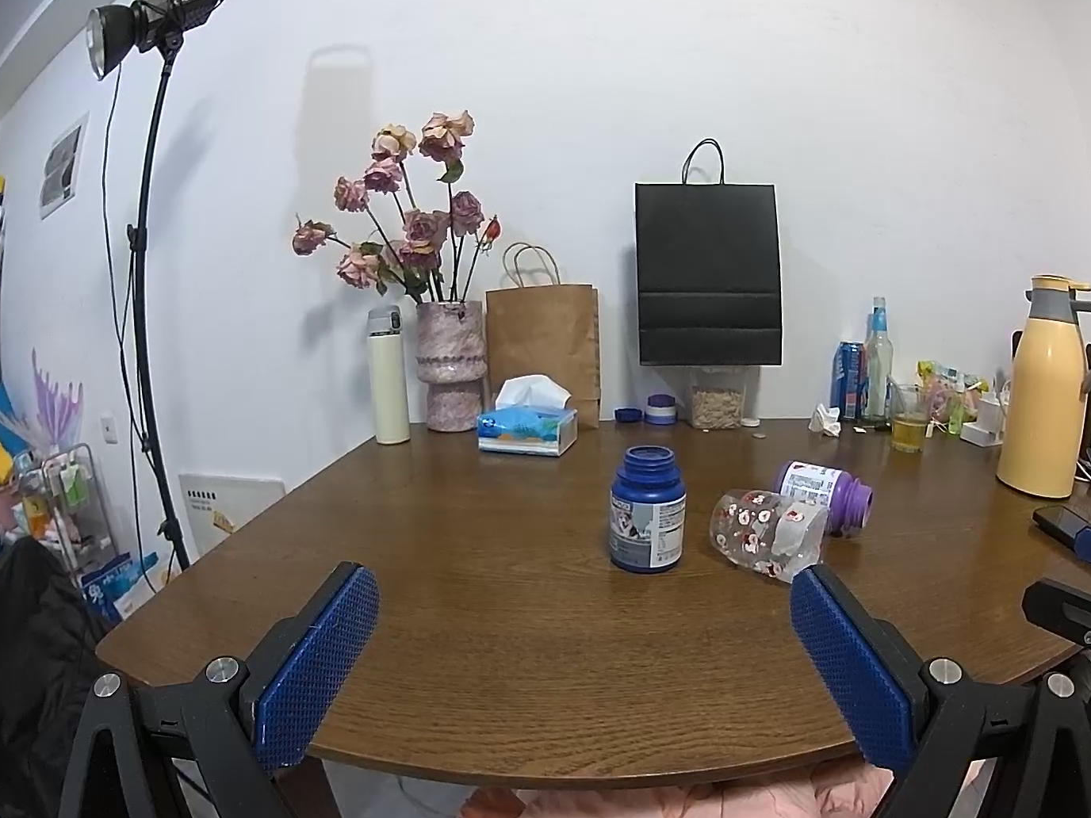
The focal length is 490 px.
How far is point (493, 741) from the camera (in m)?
0.22
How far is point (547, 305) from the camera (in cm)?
87.3
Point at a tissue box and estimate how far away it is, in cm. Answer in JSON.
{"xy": [508, 430], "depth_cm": 72.9}
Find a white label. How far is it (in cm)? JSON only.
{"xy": [808, 483], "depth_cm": 44.5}
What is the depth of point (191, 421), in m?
0.99
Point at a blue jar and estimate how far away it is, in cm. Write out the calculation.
Pixel: (649, 494)
Opposite edges: (610, 508), (685, 510)
Apparent size = √((685 − 610)² + (510 − 508)²) = 75 px
Physical size ≈ 6.1 cm
Distance = focal length × physical size ÷ apparent size = 490 × 6.1 ÷ 75 = 39.9 cm
